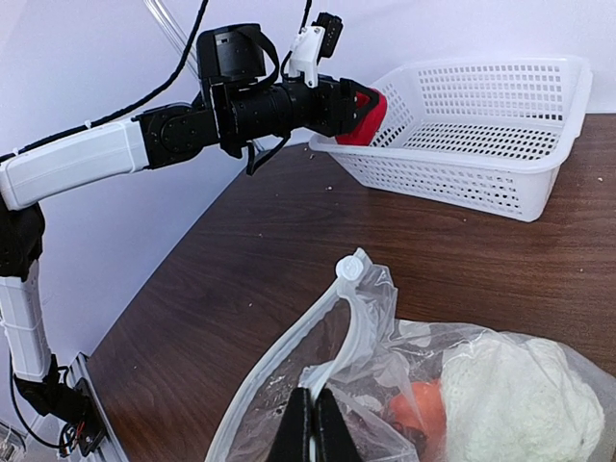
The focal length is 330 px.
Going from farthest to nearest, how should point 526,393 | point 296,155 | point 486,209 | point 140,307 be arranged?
point 296,155 → point 140,307 → point 486,209 → point 526,393

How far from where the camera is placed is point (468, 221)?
344 millimetres

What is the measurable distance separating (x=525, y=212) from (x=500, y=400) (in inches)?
8.02

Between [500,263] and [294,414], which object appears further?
[500,263]

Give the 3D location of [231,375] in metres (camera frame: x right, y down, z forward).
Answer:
(-0.097, 0.176, 0.357)

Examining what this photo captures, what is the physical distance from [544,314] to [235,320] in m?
0.367

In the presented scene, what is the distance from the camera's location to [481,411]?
15.7 cm

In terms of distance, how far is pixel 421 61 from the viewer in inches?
19.47

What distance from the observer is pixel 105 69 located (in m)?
0.603

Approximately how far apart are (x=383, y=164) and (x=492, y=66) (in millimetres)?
249

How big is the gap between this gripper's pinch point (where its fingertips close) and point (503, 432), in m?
0.135

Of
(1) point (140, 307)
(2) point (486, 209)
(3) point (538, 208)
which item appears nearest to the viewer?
(3) point (538, 208)

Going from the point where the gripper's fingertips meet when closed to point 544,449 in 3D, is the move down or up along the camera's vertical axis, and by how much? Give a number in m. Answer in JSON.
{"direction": "down", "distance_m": 0.065}

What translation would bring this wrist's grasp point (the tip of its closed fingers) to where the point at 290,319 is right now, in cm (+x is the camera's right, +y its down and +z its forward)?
(-2.9, 5.2, 28.7)

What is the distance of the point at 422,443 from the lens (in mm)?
172

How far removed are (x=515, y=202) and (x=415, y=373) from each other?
0.635ft

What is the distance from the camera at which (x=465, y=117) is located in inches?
19.02

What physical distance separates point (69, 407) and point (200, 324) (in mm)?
295

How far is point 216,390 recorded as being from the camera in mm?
349

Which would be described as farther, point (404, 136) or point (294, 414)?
point (404, 136)

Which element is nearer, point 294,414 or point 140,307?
point 294,414

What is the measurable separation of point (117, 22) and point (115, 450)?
90.1cm

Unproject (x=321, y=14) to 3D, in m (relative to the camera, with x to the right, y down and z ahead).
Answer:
(0.011, -0.247, 0.322)

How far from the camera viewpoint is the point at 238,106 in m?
0.304

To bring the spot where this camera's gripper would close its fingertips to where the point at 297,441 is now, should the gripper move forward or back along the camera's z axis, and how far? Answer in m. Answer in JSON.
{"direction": "back", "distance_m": 0.029}

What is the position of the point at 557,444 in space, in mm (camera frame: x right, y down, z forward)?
(132, 116, 114)

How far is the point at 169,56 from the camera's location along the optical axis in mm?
724
